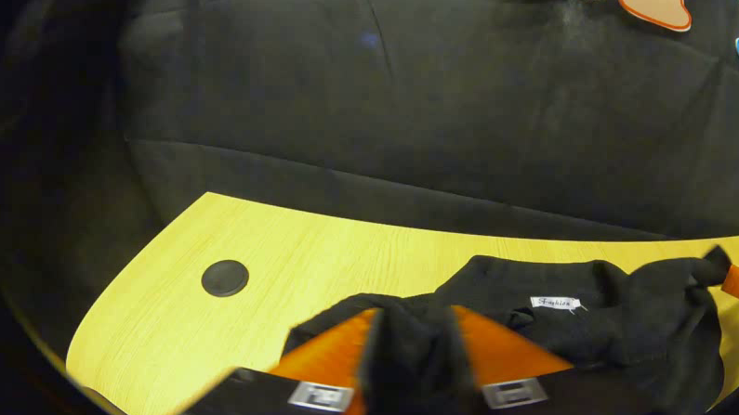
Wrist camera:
Is the surface at column 197, row 14 at a shallower depth than the surface at column 628, row 157? Yes or no? No
What's the range from the camera to the surface at column 244, row 356? 18.0 cm
What's the range from the camera to the surface at column 292, row 45? 35.8 cm
From where this photo was taken, how far away is the surface at column 175, row 113? 47.7 cm
Need depth of the surface at column 536, row 369 from the camera. 6.9 cm
How far into the scene is the surface at column 506, row 69, counting from the camera? 29.1 cm
